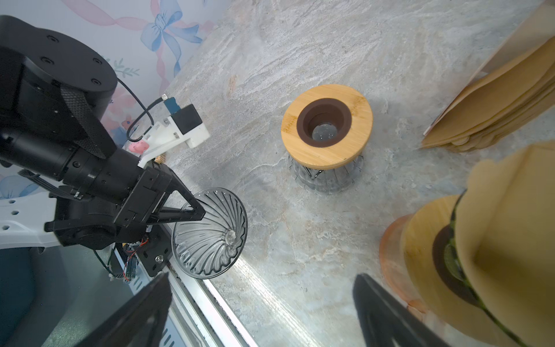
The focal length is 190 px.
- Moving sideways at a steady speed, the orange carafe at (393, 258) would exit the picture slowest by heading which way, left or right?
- left
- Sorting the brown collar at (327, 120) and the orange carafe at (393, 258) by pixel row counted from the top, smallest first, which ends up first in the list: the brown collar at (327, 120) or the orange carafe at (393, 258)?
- the brown collar
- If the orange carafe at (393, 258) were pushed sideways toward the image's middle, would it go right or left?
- left
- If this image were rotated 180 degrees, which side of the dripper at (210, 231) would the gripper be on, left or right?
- left
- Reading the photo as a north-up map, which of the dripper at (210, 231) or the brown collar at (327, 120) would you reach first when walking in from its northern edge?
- the brown collar
